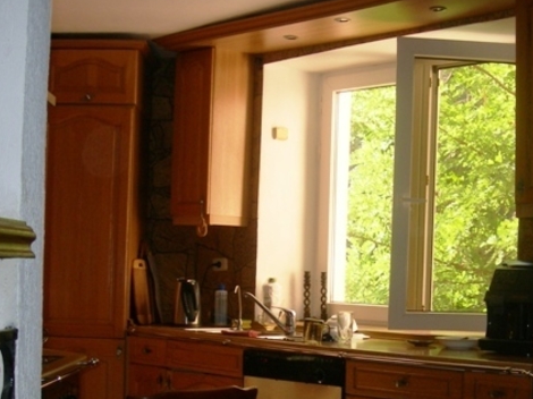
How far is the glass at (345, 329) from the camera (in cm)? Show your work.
Edge pixels: (345, 310), (345, 345)
Physical size ≈ 15.0 cm
Apparent size = 345 − 310 = 35 px
Focal length ≈ 1000 px
Depth = focal length × physical size ÷ apparent size = 1000 × 15.0 ÷ 35 = 428.6 cm
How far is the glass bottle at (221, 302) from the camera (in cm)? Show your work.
Edge pixels: (221, 283), (220, 326)
Physical size ≈ 23.3 cm
Apparent size = √((221 − 220)² + (326 − 283)²) = 43 px
Depth = focal length × physical size ÷ apparent size = 1000 × 23.3 ÷ 43 = 541.9 cm
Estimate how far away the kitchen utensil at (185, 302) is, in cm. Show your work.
Edge pixels: (189, 278), (186, 326)
Physical size ≈ 26.4 cm
Apparent size = √((189 − 186)² + (326 − 278)²) = 48 px
Depth = focal length × physical size ÷ apparent size = 1000 × 26.4 ÷ 48 = 550.0 cm
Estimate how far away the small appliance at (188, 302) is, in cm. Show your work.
Edge pixels: (189, 278), (186, 326)
Physical size ≈ 26.4 cm
Apparent size = √((189 − 186)² + (326 − 278)²) = 48 px
Depth = focal length × physical size ÷ apparent size = 1000 × 26.4 ÷ 48 = 550.0 cm
